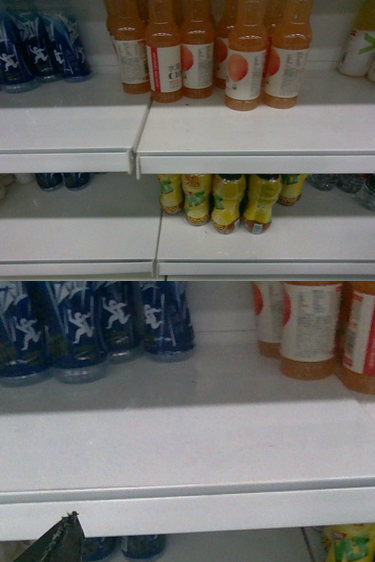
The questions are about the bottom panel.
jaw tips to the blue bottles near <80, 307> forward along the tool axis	15.5 in.
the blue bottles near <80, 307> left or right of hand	Left.
